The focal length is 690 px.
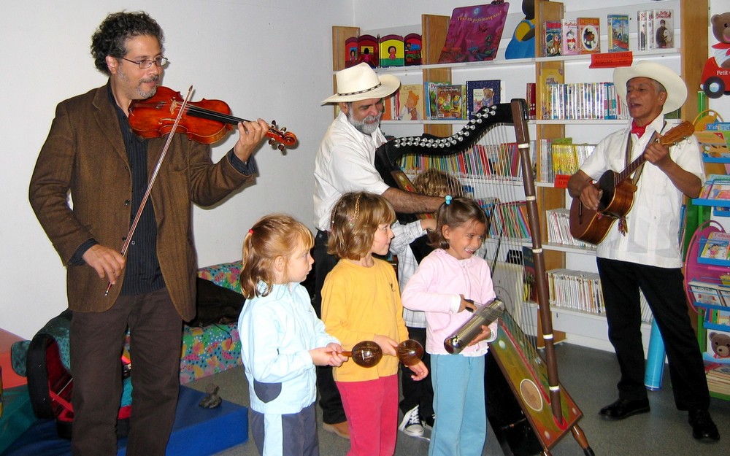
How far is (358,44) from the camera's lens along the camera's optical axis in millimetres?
5398

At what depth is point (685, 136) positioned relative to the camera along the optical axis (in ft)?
9.68

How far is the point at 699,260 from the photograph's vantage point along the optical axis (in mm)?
3510

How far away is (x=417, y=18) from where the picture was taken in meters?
5.29

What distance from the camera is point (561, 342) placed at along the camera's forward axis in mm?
4691

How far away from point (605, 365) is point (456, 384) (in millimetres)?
2111

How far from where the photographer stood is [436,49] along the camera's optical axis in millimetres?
4938

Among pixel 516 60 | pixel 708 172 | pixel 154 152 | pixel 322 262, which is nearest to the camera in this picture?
pixel 154 152

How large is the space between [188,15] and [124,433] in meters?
2.79

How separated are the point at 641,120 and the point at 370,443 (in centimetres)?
204

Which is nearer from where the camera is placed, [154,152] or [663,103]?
[154,152]

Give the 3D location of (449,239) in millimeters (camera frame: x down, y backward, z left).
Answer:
(44, -2600, -317)

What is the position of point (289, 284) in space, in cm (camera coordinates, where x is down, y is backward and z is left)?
(18, -215, 24)

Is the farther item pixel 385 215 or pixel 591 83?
pixel 591 83

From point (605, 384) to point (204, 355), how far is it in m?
2.36

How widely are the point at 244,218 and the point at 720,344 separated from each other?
3153 millimetres

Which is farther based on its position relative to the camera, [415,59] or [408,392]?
[415,59]

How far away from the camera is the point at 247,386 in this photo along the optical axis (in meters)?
4.04

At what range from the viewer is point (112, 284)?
226cm

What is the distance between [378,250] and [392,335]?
304mm

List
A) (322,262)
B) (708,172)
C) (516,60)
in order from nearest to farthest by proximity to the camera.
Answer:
(322,262) → (708,172) → (516,60)

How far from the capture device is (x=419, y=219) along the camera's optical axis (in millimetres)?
2977

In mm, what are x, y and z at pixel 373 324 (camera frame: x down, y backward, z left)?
(333, -2389, -29)
